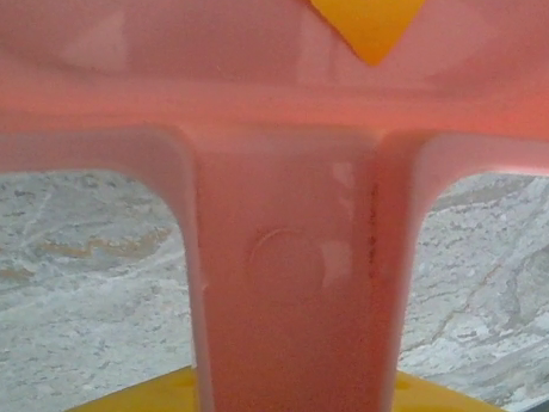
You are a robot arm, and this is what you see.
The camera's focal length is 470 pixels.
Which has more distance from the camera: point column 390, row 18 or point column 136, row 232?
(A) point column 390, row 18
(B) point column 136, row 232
(B) point column 136, row 232
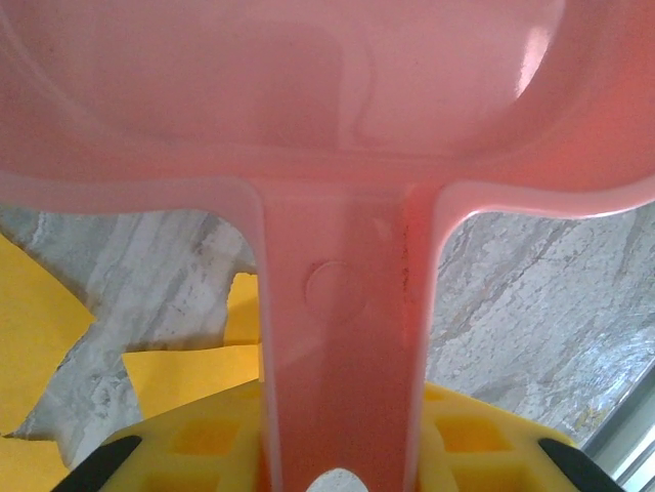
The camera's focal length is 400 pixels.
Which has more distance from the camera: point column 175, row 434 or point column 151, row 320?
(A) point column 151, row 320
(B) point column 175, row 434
(A) point column 151, row 320
